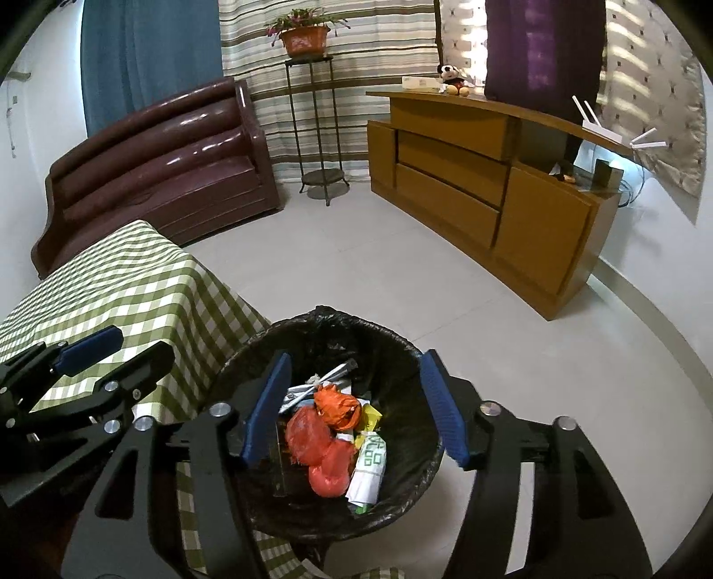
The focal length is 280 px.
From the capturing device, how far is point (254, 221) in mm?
1607

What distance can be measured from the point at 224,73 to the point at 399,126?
5.170ft

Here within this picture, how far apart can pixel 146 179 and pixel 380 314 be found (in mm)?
1818

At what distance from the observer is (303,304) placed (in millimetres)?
1045

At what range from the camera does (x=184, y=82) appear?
4.348ft

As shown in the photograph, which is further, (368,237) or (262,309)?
(368,237)

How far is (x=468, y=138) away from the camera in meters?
0.837

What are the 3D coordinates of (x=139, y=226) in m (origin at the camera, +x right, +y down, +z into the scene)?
(-0.437, -0.124, 0.414)

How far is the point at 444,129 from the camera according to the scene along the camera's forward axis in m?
0.921

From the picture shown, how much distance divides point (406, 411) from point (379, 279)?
893 millimetres

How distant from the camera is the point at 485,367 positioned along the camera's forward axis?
766 mm

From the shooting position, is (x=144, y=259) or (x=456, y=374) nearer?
(x=144, y=259)

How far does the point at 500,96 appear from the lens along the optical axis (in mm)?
1012

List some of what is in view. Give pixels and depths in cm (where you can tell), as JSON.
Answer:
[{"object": "wooden sideboard", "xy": [490, 187], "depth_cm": 88.7}, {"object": "green checked cloth", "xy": [112, 285]}, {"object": "red plastic bag", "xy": [312, 441], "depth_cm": 21.6}, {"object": "metal plant stand", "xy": [317, 129]}, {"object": "orange wad", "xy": [337, 408], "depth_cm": 26.4}, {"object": "black-lined trash bin", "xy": [415, 356]}]

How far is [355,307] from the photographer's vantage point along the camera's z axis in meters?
1.013

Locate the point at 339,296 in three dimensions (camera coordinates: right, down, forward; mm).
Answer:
(-66, 36, 1067)

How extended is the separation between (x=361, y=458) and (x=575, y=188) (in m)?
0.862

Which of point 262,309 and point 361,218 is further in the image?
point 361,218
